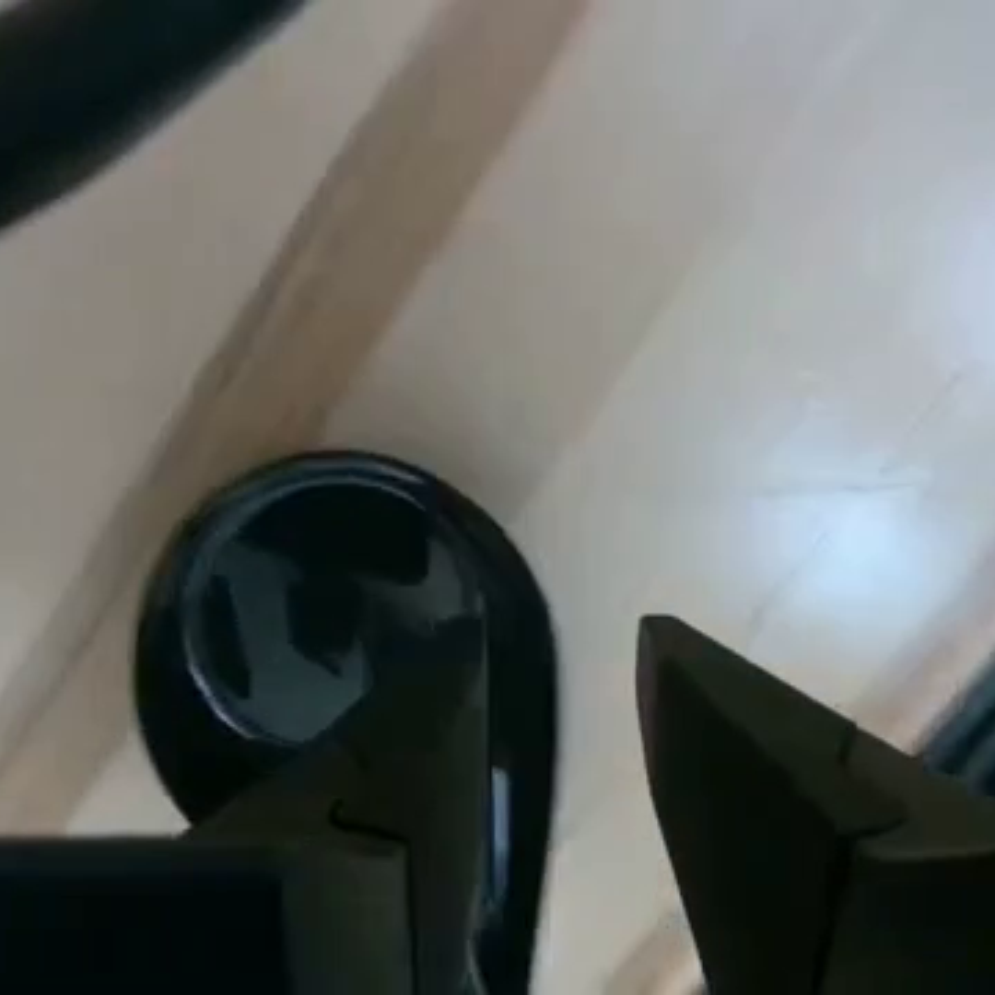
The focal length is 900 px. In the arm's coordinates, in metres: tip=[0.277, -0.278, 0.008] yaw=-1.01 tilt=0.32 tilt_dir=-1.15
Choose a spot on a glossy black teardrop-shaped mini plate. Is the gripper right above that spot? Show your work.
Glossy black teardrop-shaped mini plate: at (344, 650)
Where the gripper would land: (526, 605)
Gap right in the picture ≈ -0.025 m
Gap up in the picture ≈ -0.003 m
Picture right, in the arm's axes = (cos(yaw), sin(yaw)) = (cos(-1.01), sin(-1.01)) = (0.532, -0.847)
Picture up, in the arm's axes = (-sin(yaw), cos(yaw)) = (0.847, 0.532)
Move = gap right · picture right + gap up · picture up = -0.025 · (0.532, -0.847) + (-0.003) · (0.847, 0.532) = (-0.016, 0.020) m
Target = tip + move = (0.277, -0.278) + (-0.016, 0.020) = (0.261, -0.258) m
Distance to move = √((-0.016)² + 0.020²) = 0.026 m
Lined up (within 0.02 m)? 0.026 ≥ 0.02, so no
